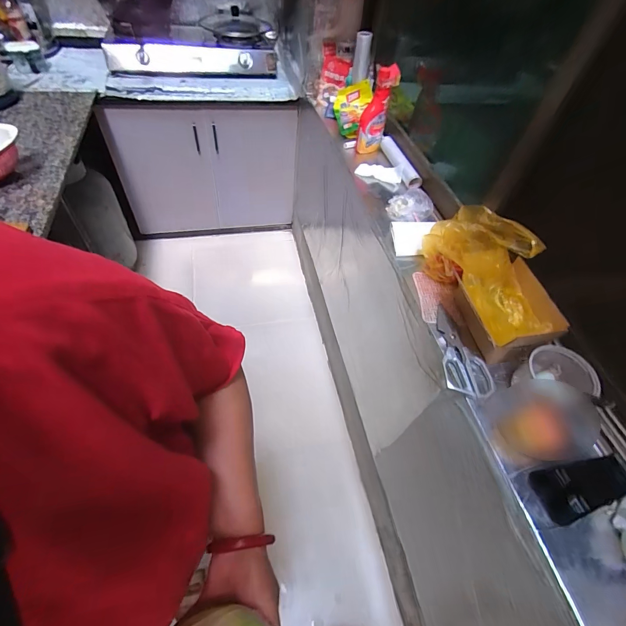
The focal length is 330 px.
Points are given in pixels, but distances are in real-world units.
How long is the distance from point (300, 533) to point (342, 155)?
128.4cm

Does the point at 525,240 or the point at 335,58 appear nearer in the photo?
the point at 525,240

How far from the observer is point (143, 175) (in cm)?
157.7

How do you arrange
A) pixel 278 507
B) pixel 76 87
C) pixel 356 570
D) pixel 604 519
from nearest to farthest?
pixel 604 519, pixel 356 570, pixel 278 507, pixel 76 87

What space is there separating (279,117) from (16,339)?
1574 millimetres

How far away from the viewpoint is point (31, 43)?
128.3cm

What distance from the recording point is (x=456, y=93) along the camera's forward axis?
1517mm

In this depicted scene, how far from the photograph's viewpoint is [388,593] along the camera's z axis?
1.017 meters

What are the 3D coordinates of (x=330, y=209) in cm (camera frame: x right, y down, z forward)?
(9.7, -56.4, 182.4)

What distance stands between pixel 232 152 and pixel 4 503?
1.661 m

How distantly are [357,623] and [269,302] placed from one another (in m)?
1.295

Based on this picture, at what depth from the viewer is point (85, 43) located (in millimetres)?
1418

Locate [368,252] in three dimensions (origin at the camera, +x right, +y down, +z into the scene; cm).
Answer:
(20.3, -22.0, 122.2)

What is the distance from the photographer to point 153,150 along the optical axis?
148.8 centimetres

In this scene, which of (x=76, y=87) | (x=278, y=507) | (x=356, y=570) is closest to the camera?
(x=356, y=570)

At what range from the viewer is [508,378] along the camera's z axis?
634mm

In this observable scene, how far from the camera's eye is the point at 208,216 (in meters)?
1.822

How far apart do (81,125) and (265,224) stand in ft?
3.103

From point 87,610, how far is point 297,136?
1.665m

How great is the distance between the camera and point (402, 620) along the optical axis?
0.973 metres

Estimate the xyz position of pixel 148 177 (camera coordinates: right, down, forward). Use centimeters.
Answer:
(-78.6, -64.8, 159.1)

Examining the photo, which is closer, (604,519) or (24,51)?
(604,519)

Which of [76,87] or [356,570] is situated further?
[76,87]
